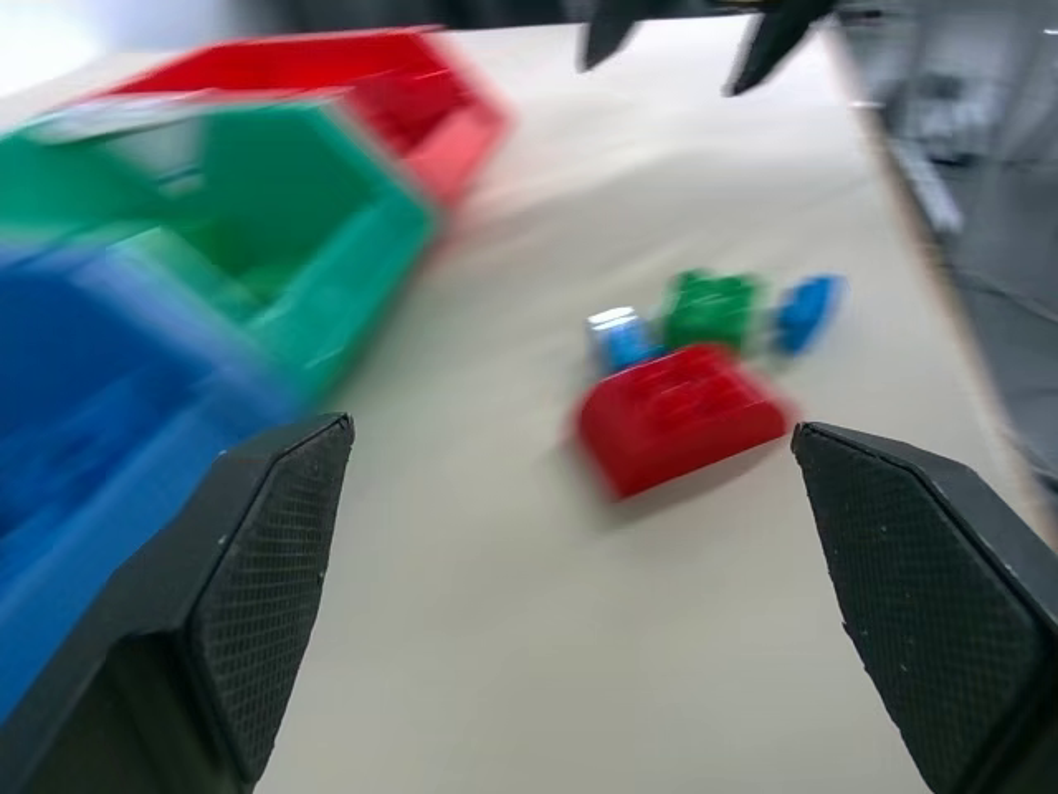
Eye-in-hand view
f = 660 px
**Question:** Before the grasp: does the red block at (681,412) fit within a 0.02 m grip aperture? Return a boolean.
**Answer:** false

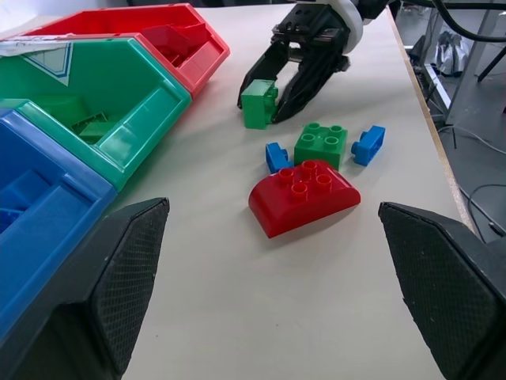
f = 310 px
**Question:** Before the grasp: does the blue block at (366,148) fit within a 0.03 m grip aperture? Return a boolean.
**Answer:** true

